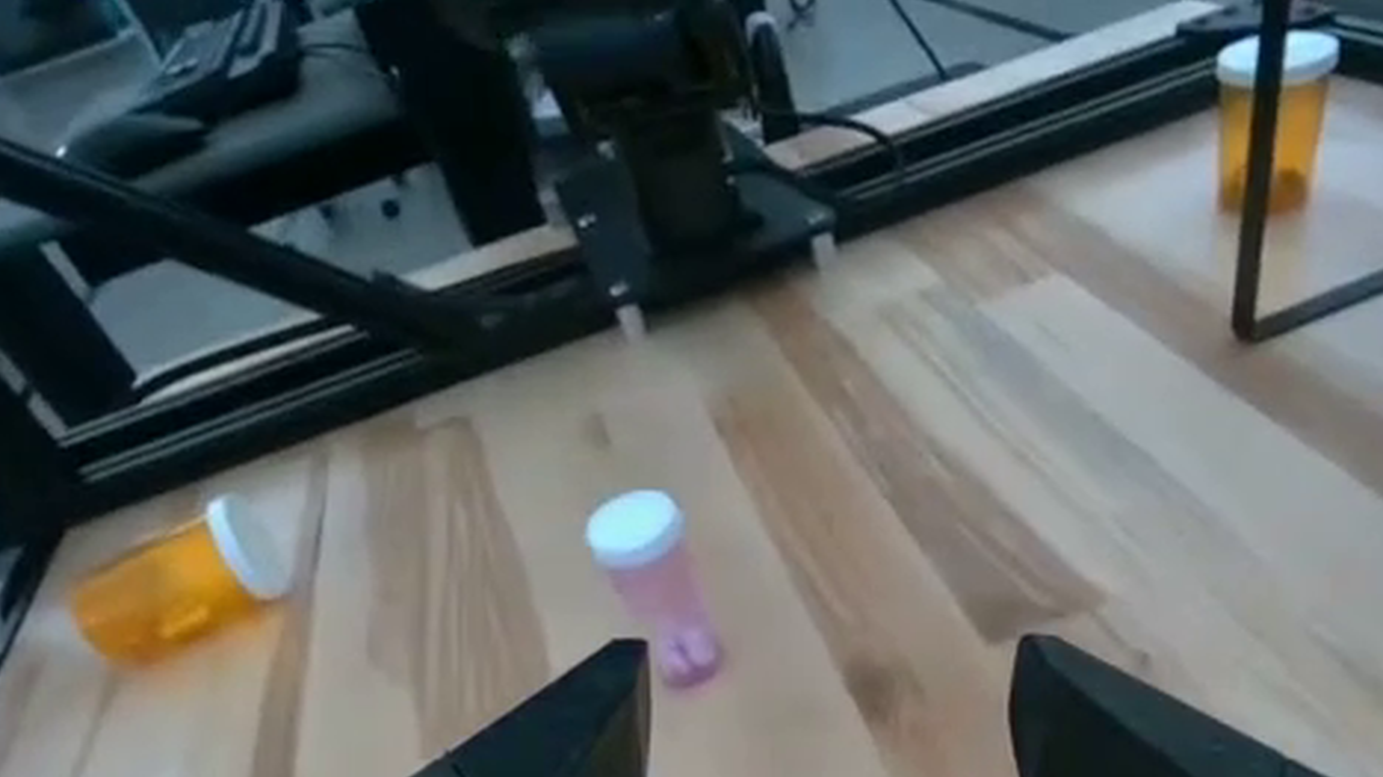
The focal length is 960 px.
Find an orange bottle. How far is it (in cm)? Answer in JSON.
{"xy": [196, 574], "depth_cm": 37.0}
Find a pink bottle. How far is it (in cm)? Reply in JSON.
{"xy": [636, 524], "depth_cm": 27.0}
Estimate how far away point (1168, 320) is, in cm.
38.8
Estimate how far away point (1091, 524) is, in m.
0.314
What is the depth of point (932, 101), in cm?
63.6
